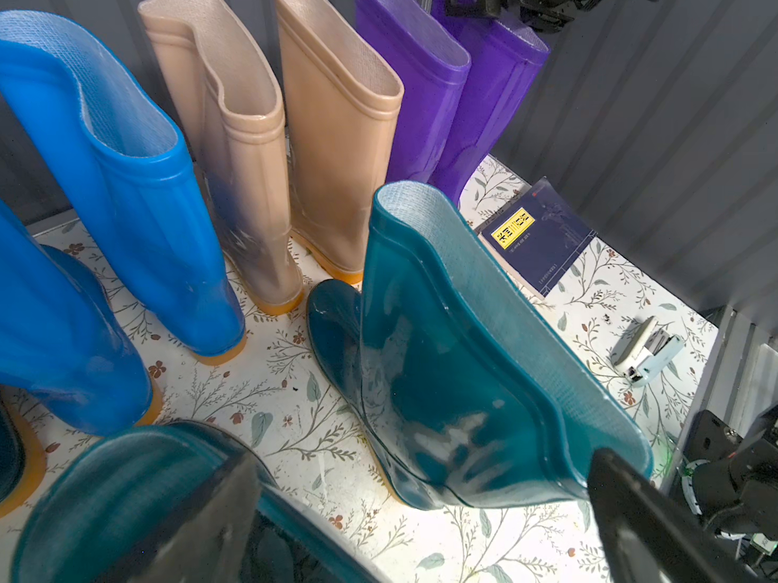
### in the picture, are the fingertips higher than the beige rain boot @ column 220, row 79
No.

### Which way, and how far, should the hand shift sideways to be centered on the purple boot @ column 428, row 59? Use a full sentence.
For the fingers to line up with the purple boot @ column 428, row 59, the hand should shift 8 mm right.

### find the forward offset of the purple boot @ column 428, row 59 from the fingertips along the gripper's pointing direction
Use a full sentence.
Moving straight along its axis, the tool tip reaches the level of the purple boot @ column 428, row 59 after 273 mm.

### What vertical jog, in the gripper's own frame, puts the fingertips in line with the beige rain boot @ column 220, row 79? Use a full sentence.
In the eye-in-hand camera, the up/down gap between the gripper's aim and the beige rain boot @ column 220, row 79 is 84 mm up.

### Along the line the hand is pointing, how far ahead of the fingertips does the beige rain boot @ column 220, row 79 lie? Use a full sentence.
To be level with the beige rain boot @ column 220, row 79, the gripper must still advance 206 mm.

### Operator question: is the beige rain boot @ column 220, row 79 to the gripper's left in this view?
Yes.

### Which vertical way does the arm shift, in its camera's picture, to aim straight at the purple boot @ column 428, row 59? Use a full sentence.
Going by the hand-eye camera, the hand must shift toward the purple boot @ column 428, row 59 up.

